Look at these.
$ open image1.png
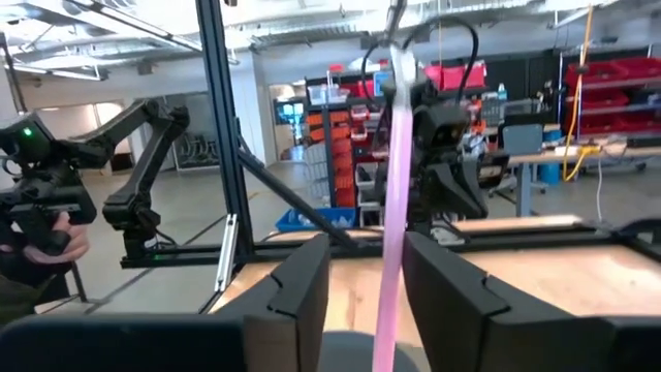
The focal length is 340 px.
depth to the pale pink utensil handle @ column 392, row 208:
0.12m
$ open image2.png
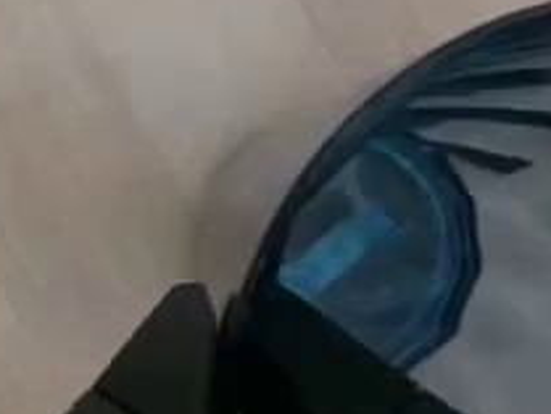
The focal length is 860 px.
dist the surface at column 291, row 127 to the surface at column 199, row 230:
0.03m
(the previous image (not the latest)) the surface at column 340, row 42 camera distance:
5.26m
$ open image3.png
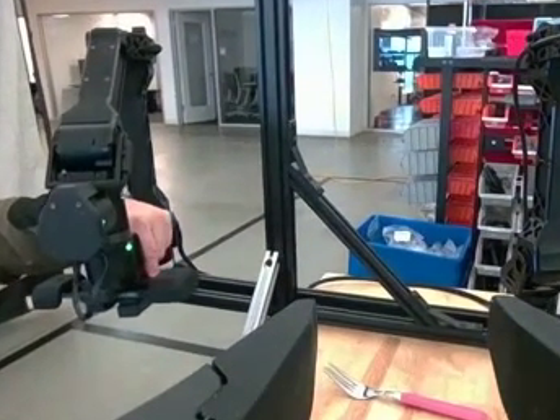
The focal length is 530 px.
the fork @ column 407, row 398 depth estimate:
0.60m
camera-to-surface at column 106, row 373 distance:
2.50m
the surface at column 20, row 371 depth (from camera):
2.56m
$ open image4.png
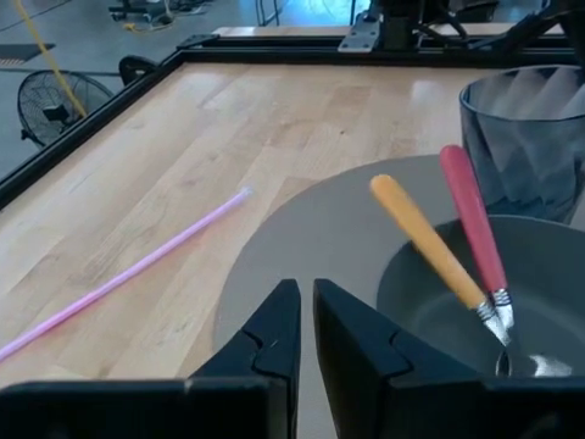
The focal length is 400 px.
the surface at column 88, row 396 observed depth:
0.03m
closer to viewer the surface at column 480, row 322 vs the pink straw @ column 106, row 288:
the surface at column 480, row 322
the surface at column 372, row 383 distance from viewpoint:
0.06m
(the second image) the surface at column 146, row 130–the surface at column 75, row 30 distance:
0.03m
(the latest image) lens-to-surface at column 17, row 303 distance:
0.32m
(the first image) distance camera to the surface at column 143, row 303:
2.59m
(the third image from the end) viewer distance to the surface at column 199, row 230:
0.20m
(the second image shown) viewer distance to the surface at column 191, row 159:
0.20m
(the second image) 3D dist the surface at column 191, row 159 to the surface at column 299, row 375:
0.13m
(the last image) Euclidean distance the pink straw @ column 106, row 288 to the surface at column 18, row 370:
0.08m
